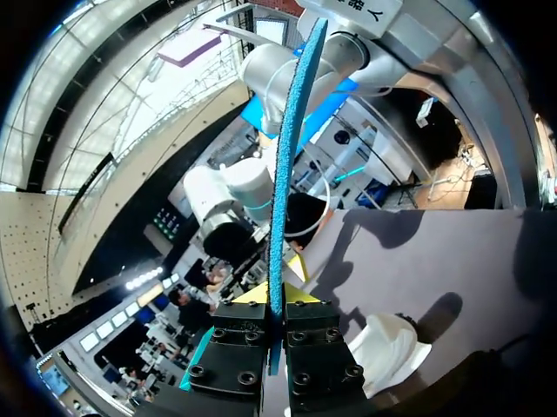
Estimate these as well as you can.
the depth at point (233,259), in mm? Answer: about 297 mm
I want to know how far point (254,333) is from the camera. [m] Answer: about 0.066 m
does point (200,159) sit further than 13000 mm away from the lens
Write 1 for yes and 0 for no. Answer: 0
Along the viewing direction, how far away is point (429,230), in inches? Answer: about 12.3 in
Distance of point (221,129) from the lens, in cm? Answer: about 574.8 cm
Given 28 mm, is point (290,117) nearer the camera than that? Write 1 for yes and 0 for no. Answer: 0
